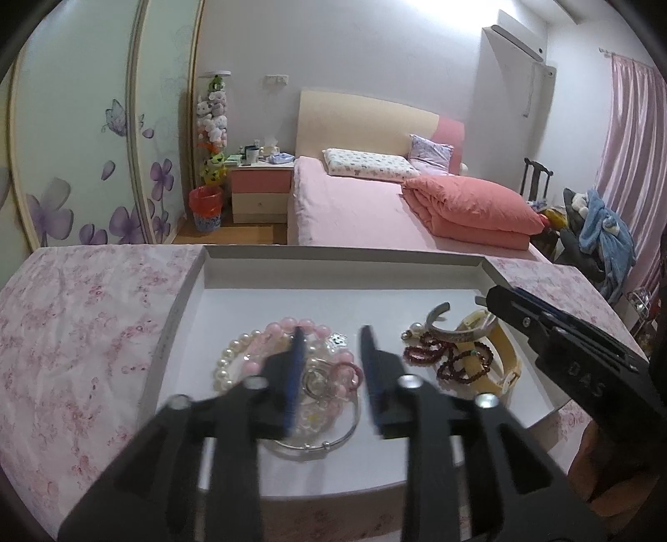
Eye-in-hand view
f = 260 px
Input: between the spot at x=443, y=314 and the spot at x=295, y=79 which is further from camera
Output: spot at x=295, y=79
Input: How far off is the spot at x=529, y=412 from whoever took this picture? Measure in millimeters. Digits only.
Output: 146
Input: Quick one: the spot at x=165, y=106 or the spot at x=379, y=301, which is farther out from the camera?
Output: spot at x=165, y=106
